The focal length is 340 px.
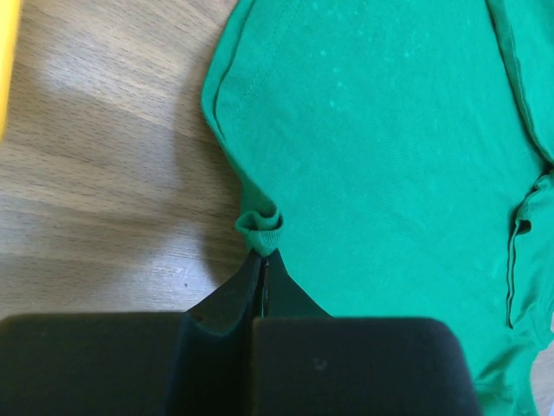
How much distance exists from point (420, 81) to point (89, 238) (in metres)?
0.225

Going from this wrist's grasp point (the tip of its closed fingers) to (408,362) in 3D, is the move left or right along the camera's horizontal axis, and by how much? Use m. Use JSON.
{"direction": "right", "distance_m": 0.018}

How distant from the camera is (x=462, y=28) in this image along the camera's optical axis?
0.811 feet

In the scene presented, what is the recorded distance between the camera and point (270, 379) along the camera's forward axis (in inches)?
1.19

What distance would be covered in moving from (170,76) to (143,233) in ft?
0.238

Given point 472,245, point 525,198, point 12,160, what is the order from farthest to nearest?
point 525,198 → point 472,245 → point 12,160

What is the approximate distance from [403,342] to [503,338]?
1.618 ft

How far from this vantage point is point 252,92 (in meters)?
0.168

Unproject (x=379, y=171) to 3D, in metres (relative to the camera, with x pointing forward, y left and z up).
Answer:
(0.230, -0.068, 0.028)

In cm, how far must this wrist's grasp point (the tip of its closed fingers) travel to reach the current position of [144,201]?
6.0

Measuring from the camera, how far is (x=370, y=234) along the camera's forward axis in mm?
242

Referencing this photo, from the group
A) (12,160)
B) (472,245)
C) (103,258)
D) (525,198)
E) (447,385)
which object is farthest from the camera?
(525,198)

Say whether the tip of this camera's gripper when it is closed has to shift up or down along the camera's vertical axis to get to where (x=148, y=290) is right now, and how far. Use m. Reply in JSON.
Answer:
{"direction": "down", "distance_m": 0.022}

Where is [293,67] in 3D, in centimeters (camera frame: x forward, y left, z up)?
(17.8, -0.7, 7.7)

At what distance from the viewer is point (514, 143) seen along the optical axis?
1.070ft

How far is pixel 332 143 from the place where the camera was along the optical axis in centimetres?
20.4

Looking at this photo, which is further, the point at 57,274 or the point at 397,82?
the point at 397,82

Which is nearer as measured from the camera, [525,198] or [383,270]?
[383,270]

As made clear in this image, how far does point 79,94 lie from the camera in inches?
5.24

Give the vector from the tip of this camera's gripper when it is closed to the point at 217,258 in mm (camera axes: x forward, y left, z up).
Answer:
(33, 28, -8)

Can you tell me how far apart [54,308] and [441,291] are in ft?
0.989

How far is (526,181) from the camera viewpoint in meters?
0.357

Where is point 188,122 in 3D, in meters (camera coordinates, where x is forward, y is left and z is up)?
(0.159, 0.043, 0.042)

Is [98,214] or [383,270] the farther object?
[383,270]

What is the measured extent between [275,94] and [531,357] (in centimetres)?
52.5

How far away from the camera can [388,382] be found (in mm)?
30
